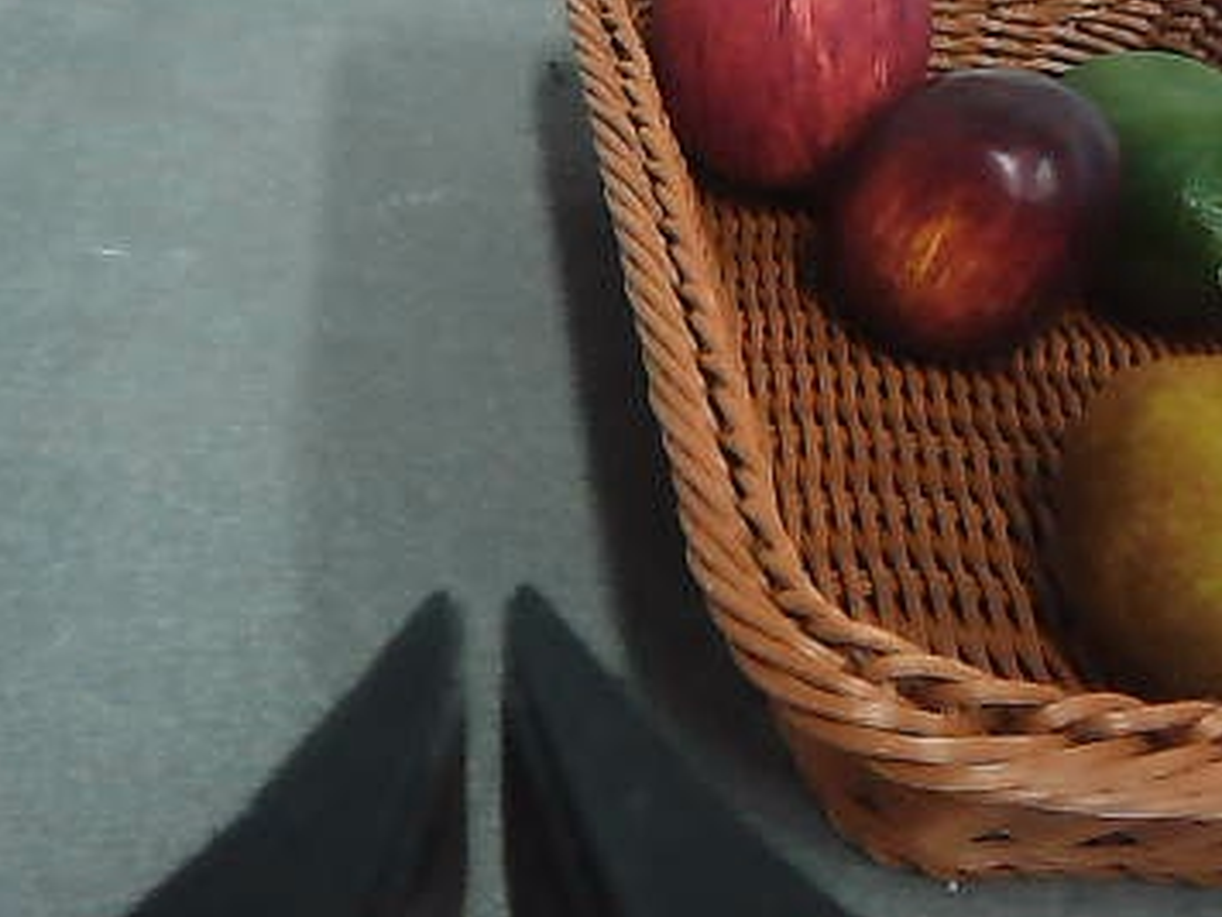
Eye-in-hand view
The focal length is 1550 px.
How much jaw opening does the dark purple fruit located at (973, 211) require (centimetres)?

Around 6.8 cm

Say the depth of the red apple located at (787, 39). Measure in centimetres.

Around 36.9 cm

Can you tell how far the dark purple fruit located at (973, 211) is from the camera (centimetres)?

Around 32.5 cm

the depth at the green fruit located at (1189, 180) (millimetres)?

Around 351 mm

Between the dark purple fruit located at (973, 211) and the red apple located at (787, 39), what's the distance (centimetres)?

Around 6.8 cm

